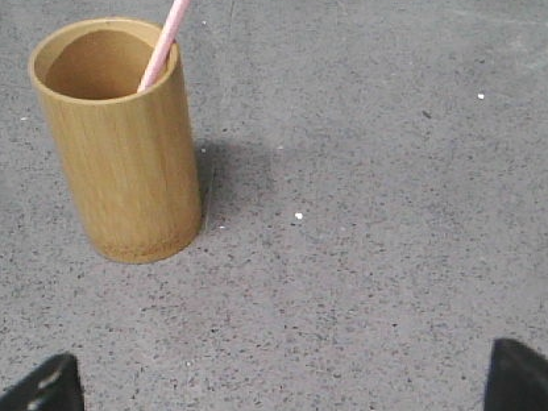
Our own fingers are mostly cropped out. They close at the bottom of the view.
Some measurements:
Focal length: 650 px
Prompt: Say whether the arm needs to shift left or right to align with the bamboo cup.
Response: left

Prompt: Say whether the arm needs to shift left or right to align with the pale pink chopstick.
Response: left

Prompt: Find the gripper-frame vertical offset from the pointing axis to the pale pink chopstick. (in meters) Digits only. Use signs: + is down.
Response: -0.04

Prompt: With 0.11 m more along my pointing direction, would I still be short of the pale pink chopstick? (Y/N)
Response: Y

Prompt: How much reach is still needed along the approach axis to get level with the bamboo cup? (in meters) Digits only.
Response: 0.23

